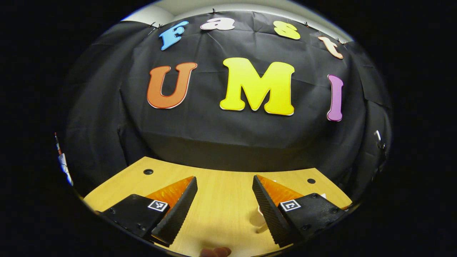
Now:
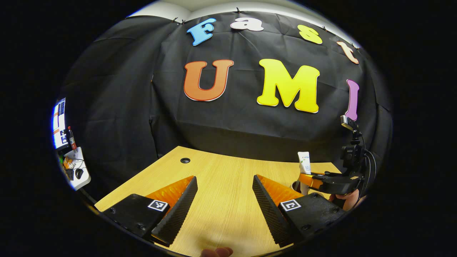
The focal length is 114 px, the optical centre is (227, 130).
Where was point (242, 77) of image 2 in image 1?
[205, 80]
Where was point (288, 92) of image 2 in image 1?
[256, 94]
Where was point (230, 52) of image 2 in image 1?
[195, 54]
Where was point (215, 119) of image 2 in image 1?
[176, 127]
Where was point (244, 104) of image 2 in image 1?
[206, 109]
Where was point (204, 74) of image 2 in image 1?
[167, 79]
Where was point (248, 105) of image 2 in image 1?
[211, 111]
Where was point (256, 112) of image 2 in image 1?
[220, 119]
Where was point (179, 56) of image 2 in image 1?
[146, 62]
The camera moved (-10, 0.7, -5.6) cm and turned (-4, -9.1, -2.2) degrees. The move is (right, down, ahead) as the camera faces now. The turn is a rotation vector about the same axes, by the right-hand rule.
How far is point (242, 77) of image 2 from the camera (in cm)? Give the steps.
Same point in image 1: (205, 80)
Lens distortion: too large to triangulate
Estimated depth ~ 54.2 cm
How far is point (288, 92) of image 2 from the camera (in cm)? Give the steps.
Same point in image 1: (256, 94)
Lens distortion: too large to triangulate
Estimated depth ~ 50.4 cm
